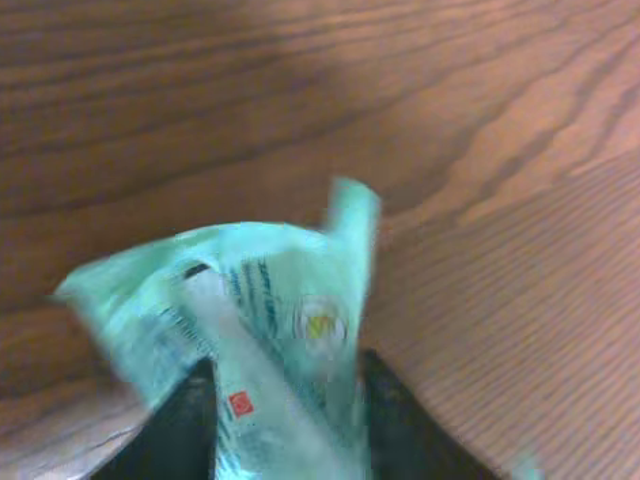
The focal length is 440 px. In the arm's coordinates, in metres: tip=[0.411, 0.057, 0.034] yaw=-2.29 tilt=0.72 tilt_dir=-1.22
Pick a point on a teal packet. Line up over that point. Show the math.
Teal packet: pixel (239, 294)
Going straight down, the gripper lands at: (233, 375)
Offset right in the image ≈ 0.001 m
Offset up in the image ≈ 0.023 m
Image right, in the arm's axes = (cos(yaw), sin(yaw)) = (cos(-2.29), sin(-2.29)) = (-0.659, -0.752)
Image up, in the arm's axes = (-sin(yaw), cos(yaw)) = (0.752, -0.659)
Move = offset right * image right + offset up * image up = 0.001 * (-0.659, -0.752) + 0.023 * (0.752, -0.659) = (0.017, -0.016) m
New position = tip + move = (0.411, 0.057) + (0.017, -0.016) = (0.428, 0.041) m
Distance to move = sqrt(0.017^2 + (-0.016)^2) = 0.023 m
Already lined up (within 0.02 m)? 0.023 >= 0.02, so no
